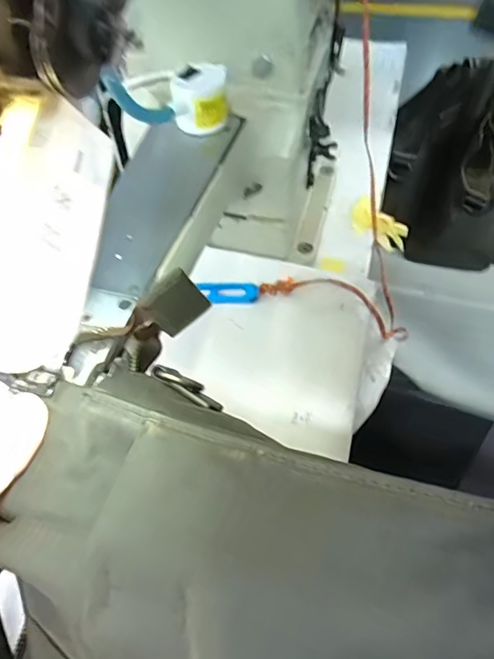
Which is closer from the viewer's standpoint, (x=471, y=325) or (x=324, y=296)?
(x=324, y=296)

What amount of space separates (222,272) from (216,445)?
0.28m

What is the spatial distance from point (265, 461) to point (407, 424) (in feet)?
1.12

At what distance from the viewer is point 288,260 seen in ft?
1.47

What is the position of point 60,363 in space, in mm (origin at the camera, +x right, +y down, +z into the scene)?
(-82, 15, 210)

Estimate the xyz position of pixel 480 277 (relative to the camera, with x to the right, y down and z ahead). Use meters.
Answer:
(0.350, -0.078, 0.715)

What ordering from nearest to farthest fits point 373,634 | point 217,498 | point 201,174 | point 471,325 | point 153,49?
1. point 373,634
2. point 217,498
3. point 201,174
4. point 153,49
5. point 471,325

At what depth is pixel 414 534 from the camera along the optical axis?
0.15m

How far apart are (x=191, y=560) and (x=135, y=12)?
344 millimetres

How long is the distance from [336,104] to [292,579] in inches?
21.11

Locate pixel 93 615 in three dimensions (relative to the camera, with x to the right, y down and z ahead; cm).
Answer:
(-5.2, 9.6, 16.1)

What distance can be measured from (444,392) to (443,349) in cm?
12.0

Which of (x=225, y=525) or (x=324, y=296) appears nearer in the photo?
(x=225, y=525)

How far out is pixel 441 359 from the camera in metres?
0.79

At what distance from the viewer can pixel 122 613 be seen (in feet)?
0.52

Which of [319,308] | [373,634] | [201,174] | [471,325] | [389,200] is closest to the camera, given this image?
[373,634]

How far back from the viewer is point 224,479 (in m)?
0.17

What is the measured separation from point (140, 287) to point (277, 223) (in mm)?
198

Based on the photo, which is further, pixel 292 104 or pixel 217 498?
pixel 292 104

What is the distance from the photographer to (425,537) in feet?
0.49

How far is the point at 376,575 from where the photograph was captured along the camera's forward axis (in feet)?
0.48

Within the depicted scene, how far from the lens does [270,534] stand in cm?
15.3

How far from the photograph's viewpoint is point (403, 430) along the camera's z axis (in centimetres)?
46.5
